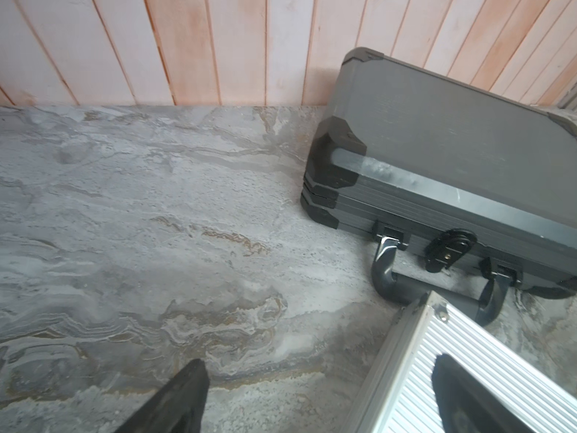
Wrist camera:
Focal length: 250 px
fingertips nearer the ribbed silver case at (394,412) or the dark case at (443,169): ribbed silver case
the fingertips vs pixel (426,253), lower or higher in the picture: lower
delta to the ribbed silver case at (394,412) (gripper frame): right 1.7 inches; down 2.8 inches; forward 0.9 inches
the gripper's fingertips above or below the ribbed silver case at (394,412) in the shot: above
